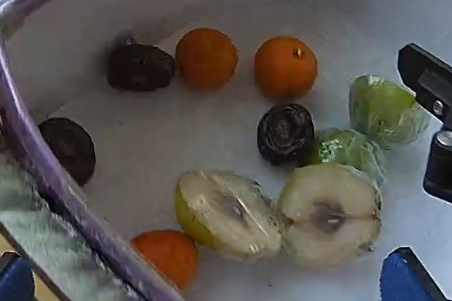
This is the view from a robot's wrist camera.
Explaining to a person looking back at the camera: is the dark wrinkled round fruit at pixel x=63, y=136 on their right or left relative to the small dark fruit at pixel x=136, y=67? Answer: right
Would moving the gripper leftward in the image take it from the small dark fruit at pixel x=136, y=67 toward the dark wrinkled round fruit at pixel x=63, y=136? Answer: yes
